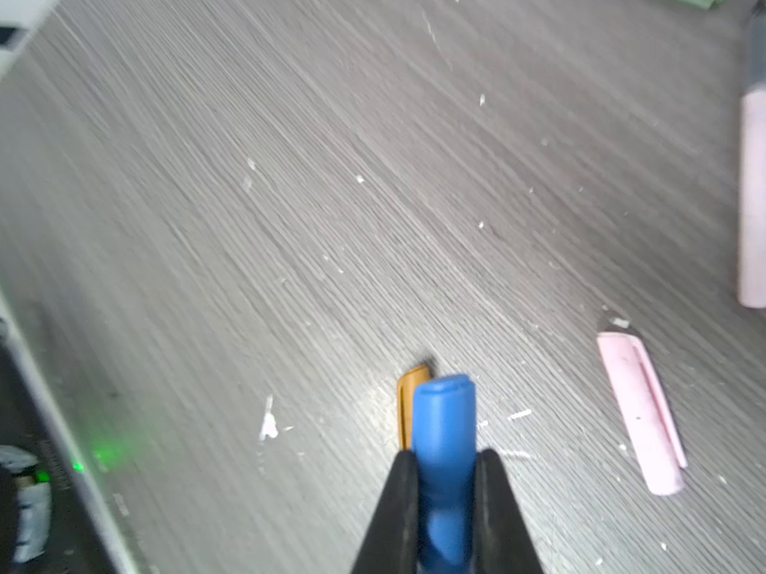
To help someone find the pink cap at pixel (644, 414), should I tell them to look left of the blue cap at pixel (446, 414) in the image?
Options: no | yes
no

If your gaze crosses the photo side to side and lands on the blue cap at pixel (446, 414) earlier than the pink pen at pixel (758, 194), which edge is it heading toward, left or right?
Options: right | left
right

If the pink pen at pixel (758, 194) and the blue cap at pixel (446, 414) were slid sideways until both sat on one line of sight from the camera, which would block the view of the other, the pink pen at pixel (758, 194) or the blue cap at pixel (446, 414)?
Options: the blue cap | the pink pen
the blue cap

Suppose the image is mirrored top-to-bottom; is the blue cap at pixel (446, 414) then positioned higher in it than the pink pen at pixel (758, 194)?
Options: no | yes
yes

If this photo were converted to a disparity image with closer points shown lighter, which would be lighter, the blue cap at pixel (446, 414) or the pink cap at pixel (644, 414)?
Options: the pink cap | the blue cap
the blue cap

